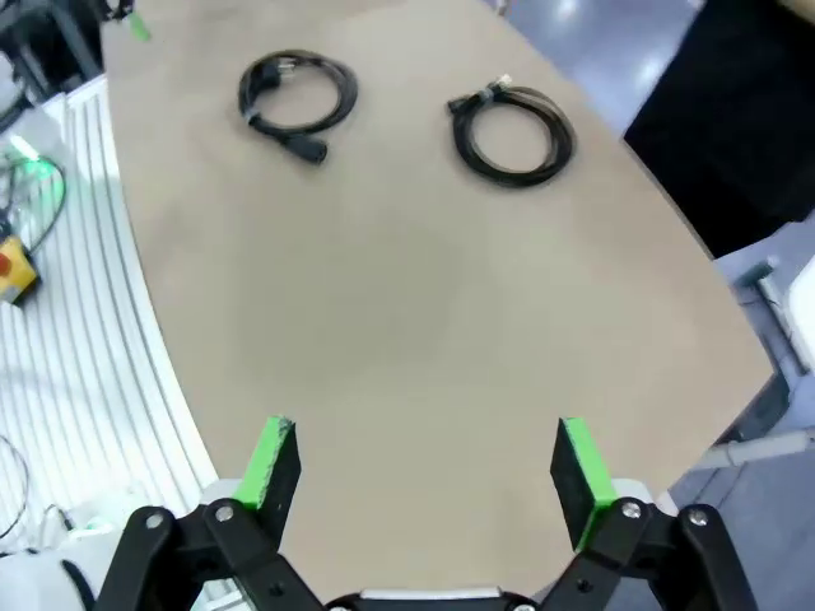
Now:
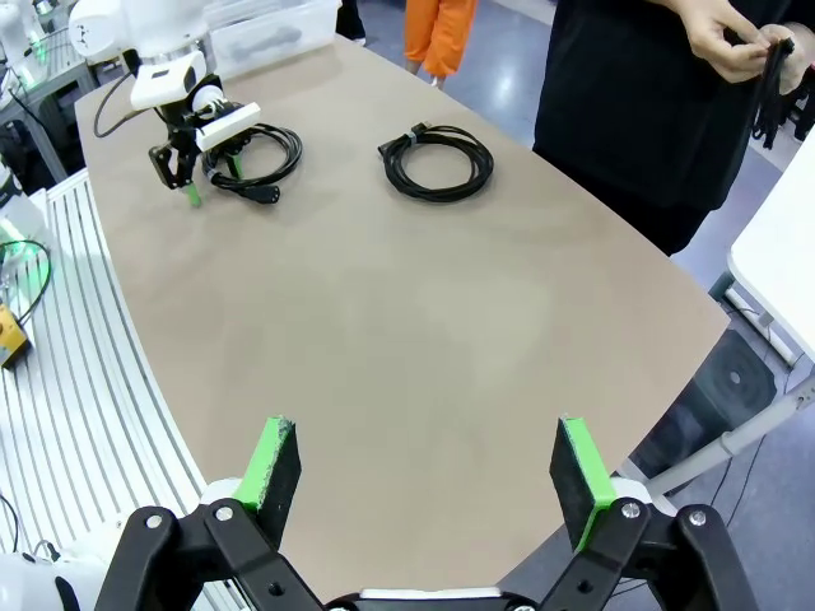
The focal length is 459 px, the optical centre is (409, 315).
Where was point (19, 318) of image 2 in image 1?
[30, 250]
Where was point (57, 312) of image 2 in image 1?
[71, 243]
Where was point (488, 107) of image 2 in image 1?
[551, 34]
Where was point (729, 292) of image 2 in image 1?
[761, 281]
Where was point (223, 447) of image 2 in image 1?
[248, 453]
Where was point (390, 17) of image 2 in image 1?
out of view
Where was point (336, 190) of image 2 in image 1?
[393, 151]
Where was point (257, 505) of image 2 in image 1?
on the gripper
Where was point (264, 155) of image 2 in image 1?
[312, 94]
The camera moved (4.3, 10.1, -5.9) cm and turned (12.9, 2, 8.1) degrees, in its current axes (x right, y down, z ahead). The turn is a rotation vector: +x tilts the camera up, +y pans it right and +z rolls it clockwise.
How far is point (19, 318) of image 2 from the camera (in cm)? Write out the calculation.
In image 1: (30, 250)
Lens distortion: too large to triangulate
Depth ≈ 61.7 cm
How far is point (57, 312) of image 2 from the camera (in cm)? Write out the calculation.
In image 1: (71, 243)
Lens distortion: too large to triangulate
Depth ≈ 64.1 cm
